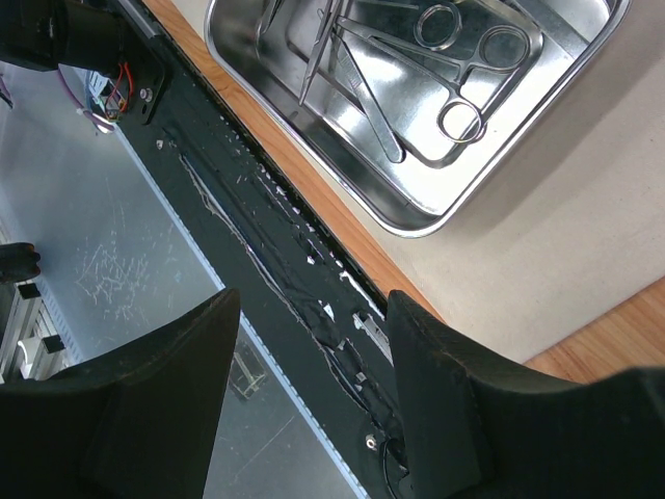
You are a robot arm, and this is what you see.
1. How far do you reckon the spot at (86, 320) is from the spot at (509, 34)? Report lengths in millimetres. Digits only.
625
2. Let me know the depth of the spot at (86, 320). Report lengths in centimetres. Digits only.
58.6
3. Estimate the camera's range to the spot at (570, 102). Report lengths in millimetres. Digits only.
210
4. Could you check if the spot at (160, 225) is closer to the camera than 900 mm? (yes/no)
yes
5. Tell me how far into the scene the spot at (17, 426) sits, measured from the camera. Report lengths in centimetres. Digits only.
4.8
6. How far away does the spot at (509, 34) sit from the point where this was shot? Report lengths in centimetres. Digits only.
22.2
